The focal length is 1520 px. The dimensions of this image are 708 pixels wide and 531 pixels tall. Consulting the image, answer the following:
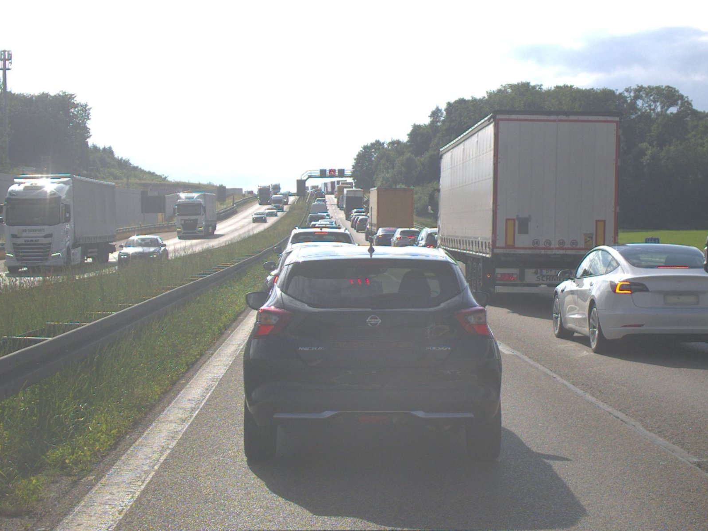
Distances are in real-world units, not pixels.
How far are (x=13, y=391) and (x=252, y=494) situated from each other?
1.90 meters

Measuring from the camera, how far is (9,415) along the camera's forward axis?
991 centimetres

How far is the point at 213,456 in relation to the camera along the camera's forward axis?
10.6 meters

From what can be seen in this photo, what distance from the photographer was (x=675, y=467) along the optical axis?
10224 millimetres

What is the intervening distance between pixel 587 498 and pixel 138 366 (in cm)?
564

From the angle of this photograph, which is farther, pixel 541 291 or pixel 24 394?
pixel 541 291

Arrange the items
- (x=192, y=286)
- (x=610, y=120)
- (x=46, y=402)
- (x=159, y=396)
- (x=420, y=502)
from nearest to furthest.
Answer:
(x=420, y=502)
(x=46, y=402)
(x=159, y=396)
(x=192, y=286)
(x=610, y=120)

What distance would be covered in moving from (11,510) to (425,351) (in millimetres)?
2862

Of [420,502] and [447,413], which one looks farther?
[447,413]

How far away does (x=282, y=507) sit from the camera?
872cm

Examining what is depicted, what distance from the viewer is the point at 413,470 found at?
10012 mm

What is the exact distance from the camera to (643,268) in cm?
1945

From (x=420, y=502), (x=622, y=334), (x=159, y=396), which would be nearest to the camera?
(x=420, y=502)

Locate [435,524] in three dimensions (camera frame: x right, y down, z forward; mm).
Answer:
(443, 1396, 8245)

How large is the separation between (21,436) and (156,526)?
2.33 metres

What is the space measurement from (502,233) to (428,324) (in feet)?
69.4

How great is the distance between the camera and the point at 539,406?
13.8 metres

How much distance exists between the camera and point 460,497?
29.5 ft

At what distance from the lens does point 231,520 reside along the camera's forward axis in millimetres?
8276

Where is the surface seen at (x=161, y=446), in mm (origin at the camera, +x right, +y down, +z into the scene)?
(-1412, 1321, 11123)

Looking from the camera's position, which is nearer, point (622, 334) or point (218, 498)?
point (218, 498)

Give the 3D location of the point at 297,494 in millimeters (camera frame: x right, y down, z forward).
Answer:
(-355, 1417, 9446)

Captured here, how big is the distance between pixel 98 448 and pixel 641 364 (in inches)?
367
